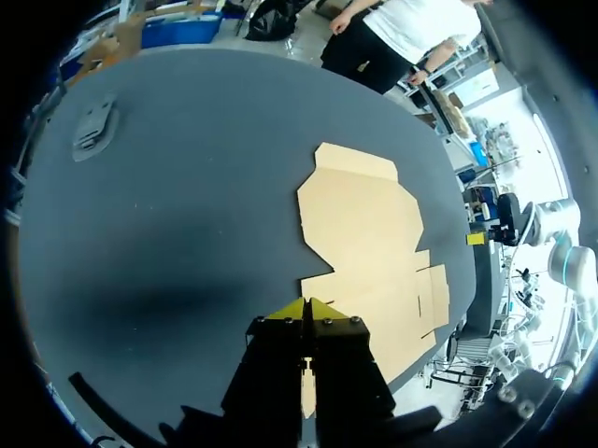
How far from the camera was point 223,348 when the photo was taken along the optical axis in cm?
16.3

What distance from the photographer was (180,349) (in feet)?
0.464

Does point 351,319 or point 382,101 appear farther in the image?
point 382,101

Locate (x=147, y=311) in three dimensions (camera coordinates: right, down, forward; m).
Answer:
(-0.159, 0.081, 0.135)

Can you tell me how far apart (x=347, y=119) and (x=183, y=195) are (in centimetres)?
31.0

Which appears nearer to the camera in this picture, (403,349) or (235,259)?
(235,259)

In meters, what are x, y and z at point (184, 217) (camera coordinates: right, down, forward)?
(-0.126, -0.013, 0.174)

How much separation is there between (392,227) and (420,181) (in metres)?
0.190

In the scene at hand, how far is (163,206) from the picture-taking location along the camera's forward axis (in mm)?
165

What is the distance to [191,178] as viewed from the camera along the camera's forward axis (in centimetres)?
18.4

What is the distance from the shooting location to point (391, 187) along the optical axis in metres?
0.338

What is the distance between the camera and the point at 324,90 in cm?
32.2

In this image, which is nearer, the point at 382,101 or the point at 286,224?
the point at 286,224

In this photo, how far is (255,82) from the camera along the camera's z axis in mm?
250

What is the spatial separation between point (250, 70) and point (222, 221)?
0.919 ft

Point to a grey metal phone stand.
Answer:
(96, 127)

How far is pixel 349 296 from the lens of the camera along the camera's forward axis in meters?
0.246

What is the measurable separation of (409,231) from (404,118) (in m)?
0.375
